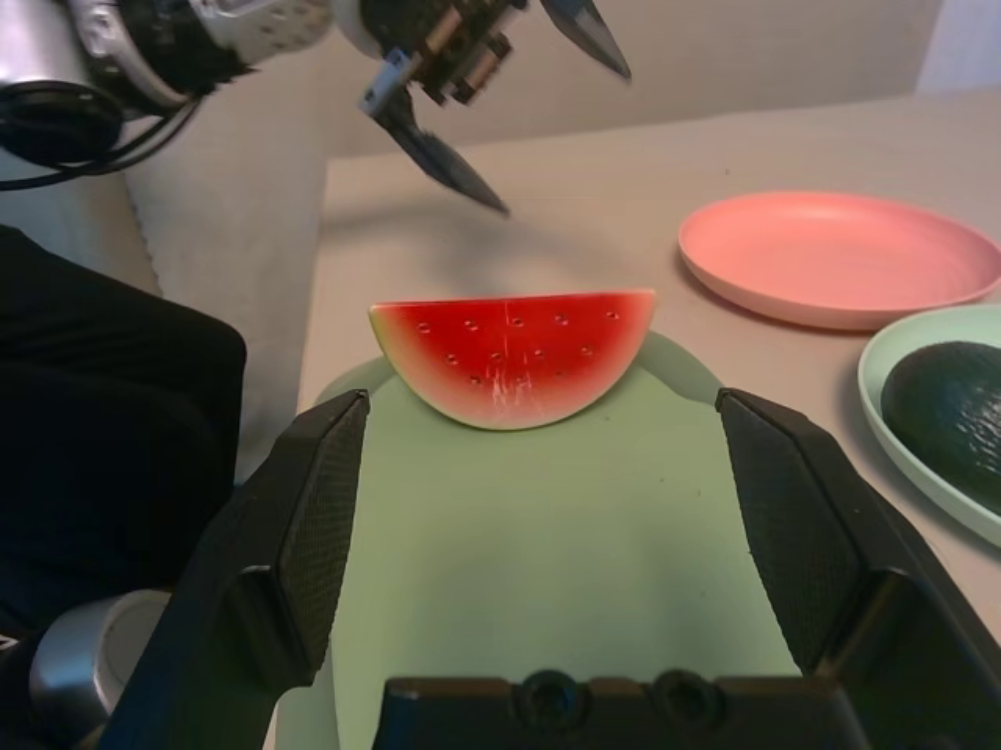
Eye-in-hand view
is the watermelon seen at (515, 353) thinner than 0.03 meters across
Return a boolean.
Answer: false
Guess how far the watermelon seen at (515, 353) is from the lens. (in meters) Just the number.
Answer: 0.298
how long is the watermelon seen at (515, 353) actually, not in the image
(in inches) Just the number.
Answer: 4.6
